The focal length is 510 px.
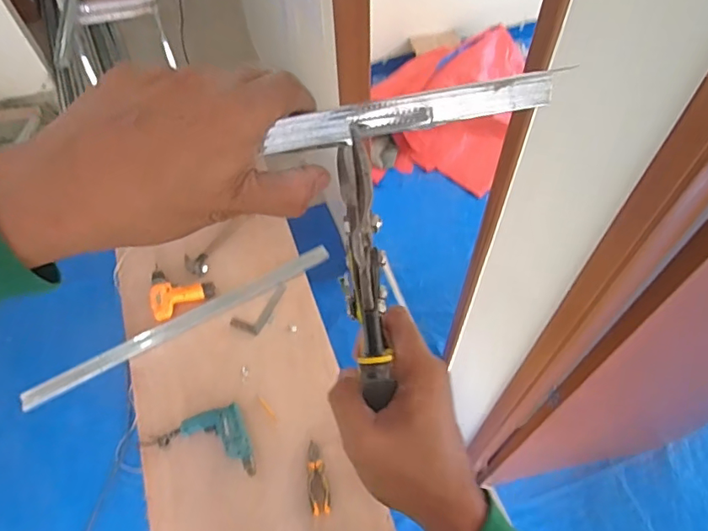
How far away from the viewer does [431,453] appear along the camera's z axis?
325mm

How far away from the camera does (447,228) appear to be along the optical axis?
2.807 m

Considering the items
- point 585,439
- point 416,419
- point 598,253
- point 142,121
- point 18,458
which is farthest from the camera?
point 18,458

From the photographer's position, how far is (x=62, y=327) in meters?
2.427

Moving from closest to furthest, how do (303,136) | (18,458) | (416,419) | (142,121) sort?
(142,121) < (303,136) < (416,419) < (18,458)

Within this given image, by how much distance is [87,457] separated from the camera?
2.274 metres

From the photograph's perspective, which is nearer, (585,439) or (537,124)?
(537,124)

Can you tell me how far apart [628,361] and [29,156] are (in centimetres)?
189.9

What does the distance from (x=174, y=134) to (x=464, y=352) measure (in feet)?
4.030

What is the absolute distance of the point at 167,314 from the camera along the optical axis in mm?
1662

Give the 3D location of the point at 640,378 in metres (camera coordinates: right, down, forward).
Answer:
(1.013, 0.401, 1.740)

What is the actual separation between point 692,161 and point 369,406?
41.9cm

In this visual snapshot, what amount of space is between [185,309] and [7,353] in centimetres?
108.7

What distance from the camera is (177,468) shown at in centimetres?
144.0

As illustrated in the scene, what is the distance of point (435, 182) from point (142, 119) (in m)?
2.656

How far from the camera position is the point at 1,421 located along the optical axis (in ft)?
7.241

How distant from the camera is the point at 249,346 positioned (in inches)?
63.27

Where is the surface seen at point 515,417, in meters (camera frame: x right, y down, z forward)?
(0.395, 0.371, 1.219)

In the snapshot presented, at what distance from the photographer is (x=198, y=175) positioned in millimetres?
256

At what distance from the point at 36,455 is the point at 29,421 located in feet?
0.493

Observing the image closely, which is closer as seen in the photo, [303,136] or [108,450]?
[303,136]

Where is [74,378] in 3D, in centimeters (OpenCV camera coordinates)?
(-83.0, 33.8, 156.8)

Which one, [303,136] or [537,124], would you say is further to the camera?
[537,124]
